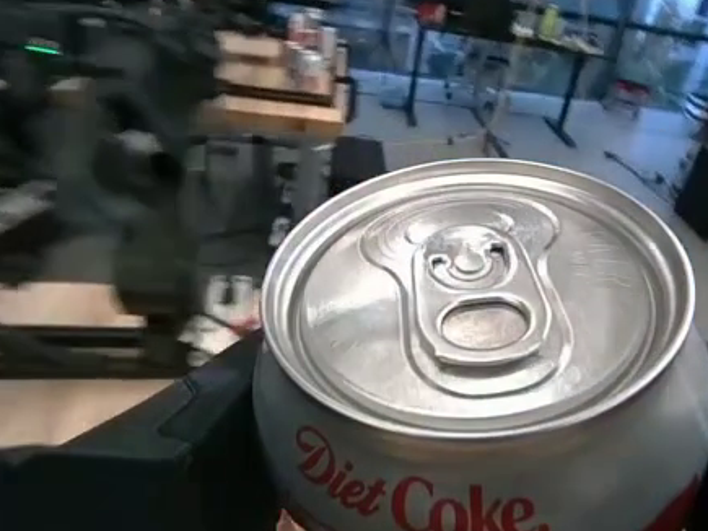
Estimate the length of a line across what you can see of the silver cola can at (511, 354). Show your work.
True size ~ 6.1 cm
Endpoints: (261, 354), (707, 354)
Size in the image = 707 - 261 = 446 px
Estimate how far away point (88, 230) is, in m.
0.24
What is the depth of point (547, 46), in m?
4.19
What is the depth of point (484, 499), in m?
0.06
